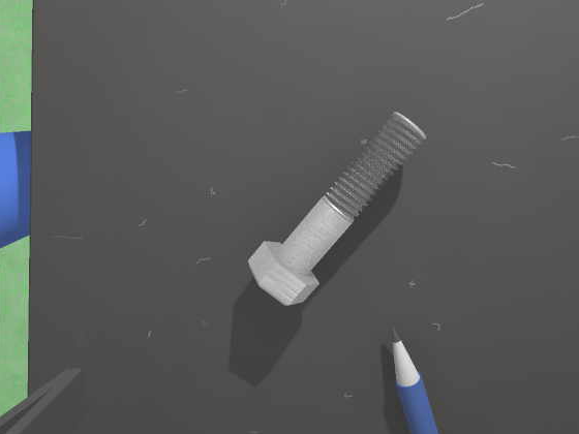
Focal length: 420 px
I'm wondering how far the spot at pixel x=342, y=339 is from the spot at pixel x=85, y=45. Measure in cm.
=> 20.3 cm
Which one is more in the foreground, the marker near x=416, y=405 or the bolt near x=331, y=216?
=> The bolt
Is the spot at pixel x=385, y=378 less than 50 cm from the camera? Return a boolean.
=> True
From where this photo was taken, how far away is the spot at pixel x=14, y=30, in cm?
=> 80.3 cm
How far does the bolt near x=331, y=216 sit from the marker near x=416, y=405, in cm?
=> 12.1 cm
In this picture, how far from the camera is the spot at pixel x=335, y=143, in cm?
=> 21.4 cm
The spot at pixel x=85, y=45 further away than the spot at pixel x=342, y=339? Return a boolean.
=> False
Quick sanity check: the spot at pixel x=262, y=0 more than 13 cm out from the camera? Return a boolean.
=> True
